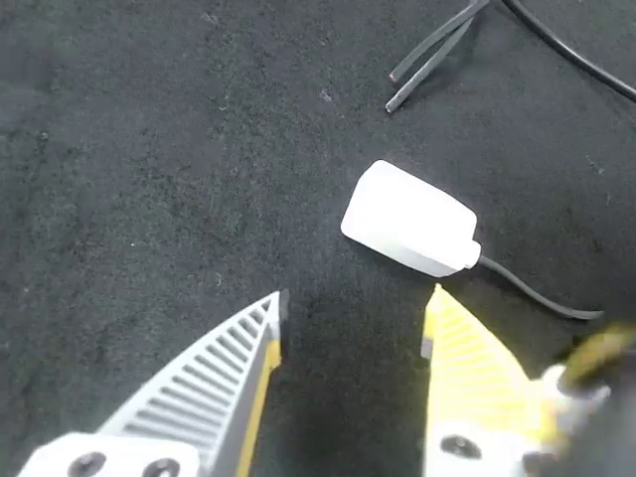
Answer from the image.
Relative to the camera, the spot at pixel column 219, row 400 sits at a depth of 3.4 in.
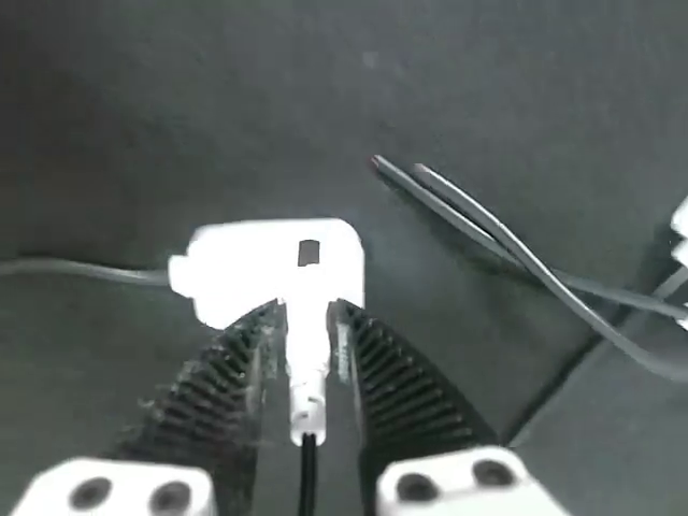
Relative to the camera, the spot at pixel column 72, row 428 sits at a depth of 7.1 in.
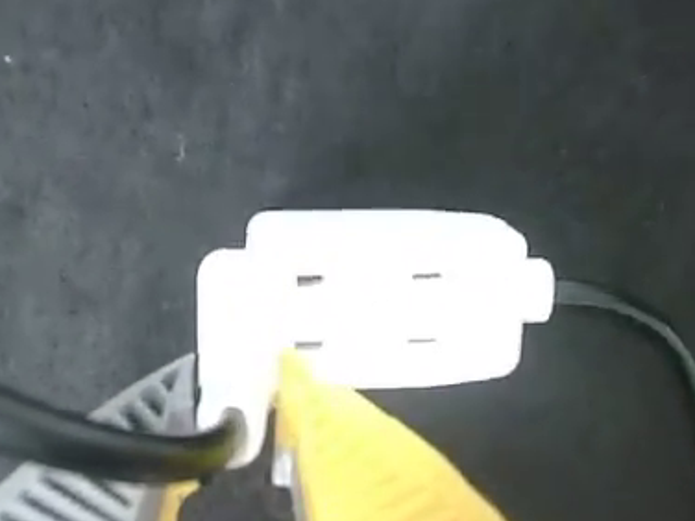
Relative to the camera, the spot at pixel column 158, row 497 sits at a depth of 3.9 in.
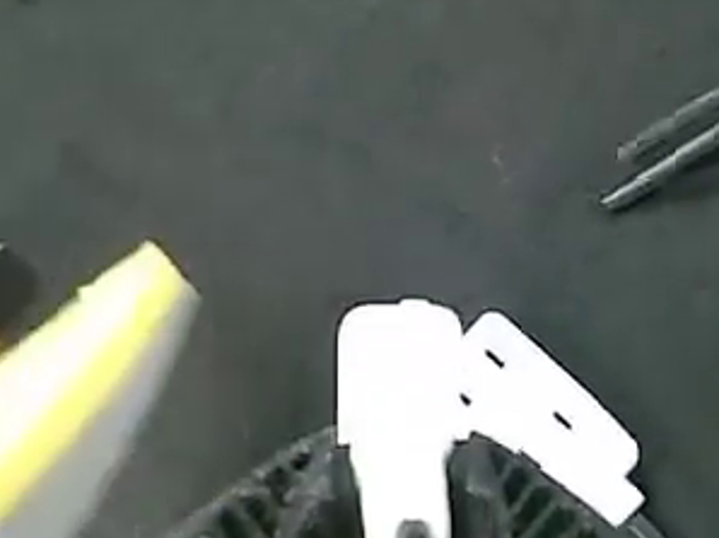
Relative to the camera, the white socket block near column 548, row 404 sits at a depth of 9.9 in.
